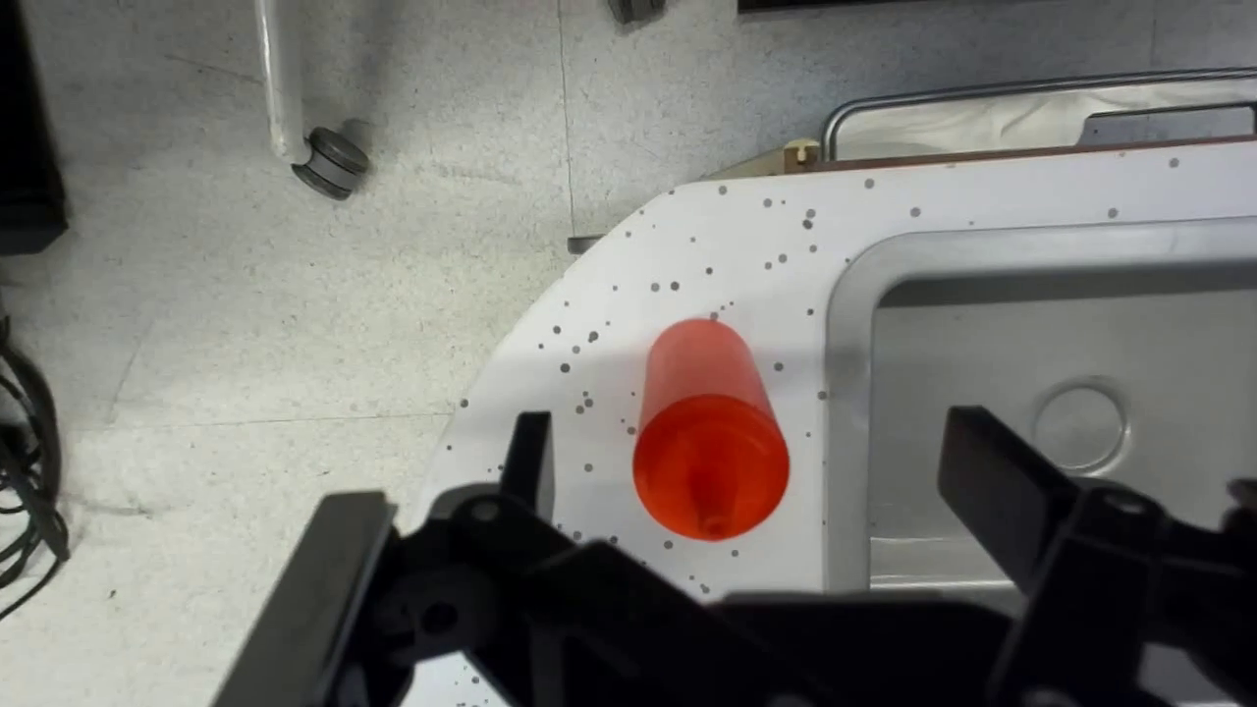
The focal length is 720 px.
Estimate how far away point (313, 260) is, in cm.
80.8
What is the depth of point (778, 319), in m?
0.237
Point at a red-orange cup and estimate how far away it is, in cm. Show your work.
Pixel: (709, 455)
Edges: (641, 420), (783, 441)
Size in the image = √((783 - 641)² + (441 - 420)²) = 144 px
Physical size ≈ 3.1 cm
Depth = focal length × physical size / size in the image = 720 × 3.1 / 144 = 15.5 cm
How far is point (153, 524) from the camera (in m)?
0.874
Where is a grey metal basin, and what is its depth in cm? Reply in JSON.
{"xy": [1075, 327], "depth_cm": 30.0}
